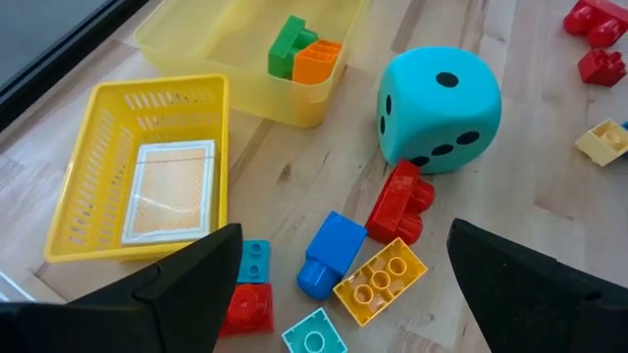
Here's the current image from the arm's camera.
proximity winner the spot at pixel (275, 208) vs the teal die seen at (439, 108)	the teal die seen at (439, 108)
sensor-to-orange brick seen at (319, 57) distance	290 mm
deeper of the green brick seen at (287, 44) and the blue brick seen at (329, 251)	the green brick
